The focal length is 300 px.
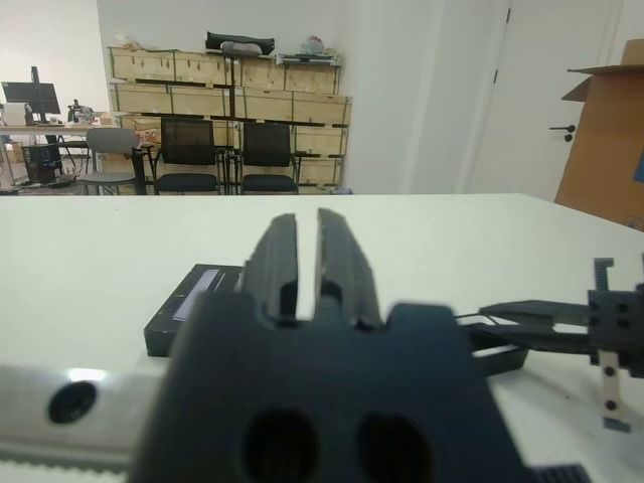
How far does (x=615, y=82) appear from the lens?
5.105ft

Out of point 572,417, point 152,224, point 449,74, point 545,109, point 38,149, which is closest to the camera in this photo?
point 572,417

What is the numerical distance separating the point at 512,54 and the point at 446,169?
954 millimetres

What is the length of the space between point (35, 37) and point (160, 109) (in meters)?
1.684

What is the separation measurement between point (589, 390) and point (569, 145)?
7.947ft

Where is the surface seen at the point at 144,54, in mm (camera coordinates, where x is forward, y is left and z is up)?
(2407, 1304, 1536)

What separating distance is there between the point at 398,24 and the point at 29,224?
2794 mm

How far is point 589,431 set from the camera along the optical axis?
0.180 m

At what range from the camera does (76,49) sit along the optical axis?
2891mm

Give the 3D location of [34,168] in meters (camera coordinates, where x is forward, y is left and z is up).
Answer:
(3.109, 2.865, 0.791)

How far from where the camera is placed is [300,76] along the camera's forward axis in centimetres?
266.5

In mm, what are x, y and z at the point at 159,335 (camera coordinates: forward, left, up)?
(217, 106, -68)

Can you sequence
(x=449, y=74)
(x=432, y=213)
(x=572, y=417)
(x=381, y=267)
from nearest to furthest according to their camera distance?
(x=572, y=417)
(x=381, y=267)
(x=432, y=213)
(x=449, y=74)

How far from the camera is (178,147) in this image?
2.348 meters

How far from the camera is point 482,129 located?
258.2 cm

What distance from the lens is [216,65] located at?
8.257 ft

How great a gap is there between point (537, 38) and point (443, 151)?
38.12 inches

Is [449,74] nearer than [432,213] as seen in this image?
No

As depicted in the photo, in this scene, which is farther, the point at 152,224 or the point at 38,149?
the point at 38,149

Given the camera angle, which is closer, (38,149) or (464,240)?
(464,240)

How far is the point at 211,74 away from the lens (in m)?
2.531

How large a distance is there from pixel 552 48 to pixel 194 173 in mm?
2705

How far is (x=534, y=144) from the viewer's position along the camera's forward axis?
2.150m
